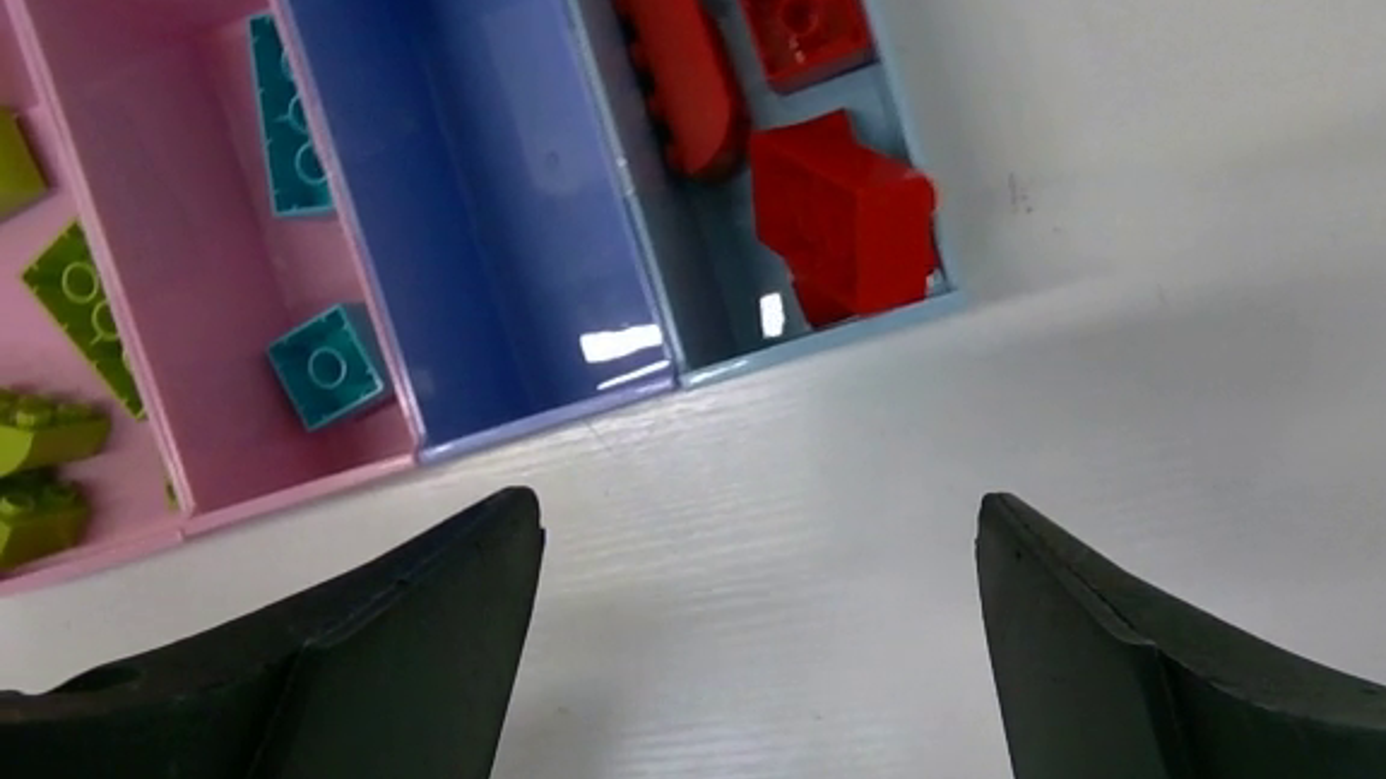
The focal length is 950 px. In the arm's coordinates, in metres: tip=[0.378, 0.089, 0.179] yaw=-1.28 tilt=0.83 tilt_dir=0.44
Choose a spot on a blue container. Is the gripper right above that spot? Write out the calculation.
Blue container: at (436, 51)
Going straight down, the gripper lands at: (854, 426)
Offset right in the image ≈ -0.138 m
Offset up in the image ≈ 0.124 m
Image right, in the arm's axes = (cos(yaw), sin(yaw)) = (cos(-1.28), sin(-1.28)) = (0.287, -0.958)
Image up, in the arm's axes = (-sin(yaw), cos(yaw)) = (0.958, 0.287)
Move = offset right × image right + offset up × image up = -0.138 × (0.287, -0.958) + 0.124 × (0.958, 0.287) = (0.079, 0.168) m
Goal = tip + move = (0.378, 0.089) + (0.079, 0.168) = (0.457, 0.257) m
Length of the move = √(0.079² + 0.168²) = 0.186 m
Lined up (within 0.02 m)? 0.186 ≥ 0.02, so no
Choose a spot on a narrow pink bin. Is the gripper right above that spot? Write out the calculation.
Narrow pink bin: at (140, 1)
Going straight down, the gripper lands at: (854, 426)
Offset right in the image ≈ -0.218 m
Offset up in the image ≈ 0.133 m
Image right, in the arm's axes = (cos(yaw), sin(yaw)) = (cos(-1.28), sin(-1.28)) = (0.287, -0.958)
Image up, in the arm's axes = (-sin(yaw), cos(yaw)) = (0.958, 0.287)
Move = offset right × image right + offset up × image up = -0.218 × (0.287, -0.958) + 0.133 × (0.958, 0.287) = (0.065, 0.247) m
Goal = tip + move = (0.378, 0.089) + (0.065, 0.247) = (0.443, 0.336) m
Length of the move = √(0.065² + 0.247²) = 0.255 m
Lined up (within 0.02 m)? 0.255 ≥ 0.02, so no
